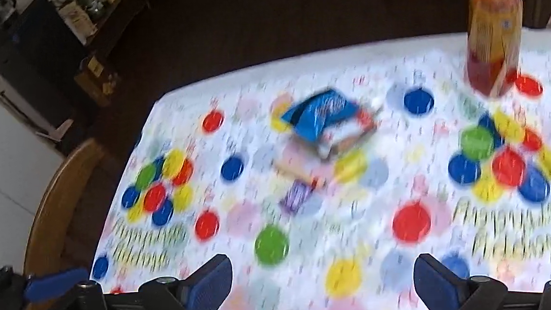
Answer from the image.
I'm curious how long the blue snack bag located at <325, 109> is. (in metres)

Maybe 0.074 m.

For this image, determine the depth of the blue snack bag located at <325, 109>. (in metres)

Approximately 0.424 m.

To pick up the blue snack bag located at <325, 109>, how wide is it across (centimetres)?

Something like 4.5 cm.

